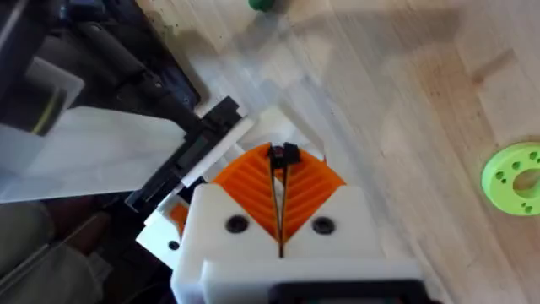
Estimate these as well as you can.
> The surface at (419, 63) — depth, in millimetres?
347 mm
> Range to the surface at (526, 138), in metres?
0.356 m
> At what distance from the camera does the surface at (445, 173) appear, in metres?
0.384 m
